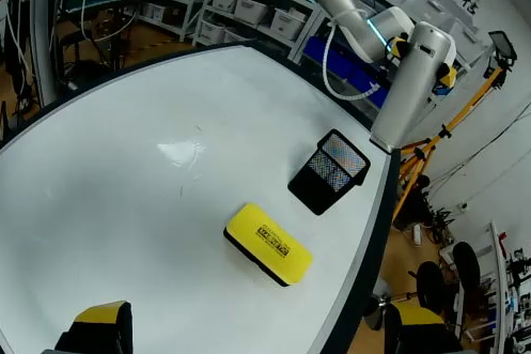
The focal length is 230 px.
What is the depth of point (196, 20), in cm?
183.5
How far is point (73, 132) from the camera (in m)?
0.258
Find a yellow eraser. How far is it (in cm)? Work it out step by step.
Pixel: (256, 235)
Edge pixels: (235, 216), (302, 275)
Apparent size = sqrt((302 - 235)^2 + (275 - 216)^2) = 89 px
True size ≈ 10.9 cm
Depth = focal length * true size / apparent size = 230 * 10.9 / 89 = 28.2 cm
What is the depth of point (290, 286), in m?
0.277
